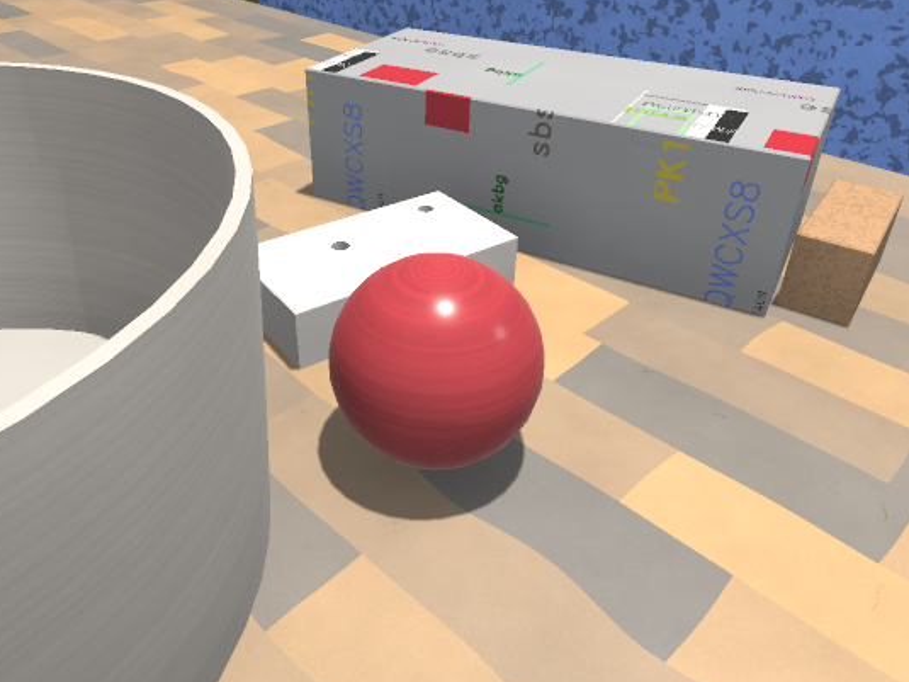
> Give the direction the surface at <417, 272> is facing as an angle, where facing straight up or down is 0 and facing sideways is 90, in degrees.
10 degrees
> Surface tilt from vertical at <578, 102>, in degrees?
90 degrees
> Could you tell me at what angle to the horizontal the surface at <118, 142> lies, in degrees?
88 degrees
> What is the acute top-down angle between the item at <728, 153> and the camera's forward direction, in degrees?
63 degrees
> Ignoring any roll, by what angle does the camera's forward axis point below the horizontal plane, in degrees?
35 degrees
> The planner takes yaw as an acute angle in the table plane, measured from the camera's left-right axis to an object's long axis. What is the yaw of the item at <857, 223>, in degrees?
56 degrees
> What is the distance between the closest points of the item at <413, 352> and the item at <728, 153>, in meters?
0.101 metres
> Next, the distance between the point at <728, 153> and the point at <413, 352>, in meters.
0.166 metres
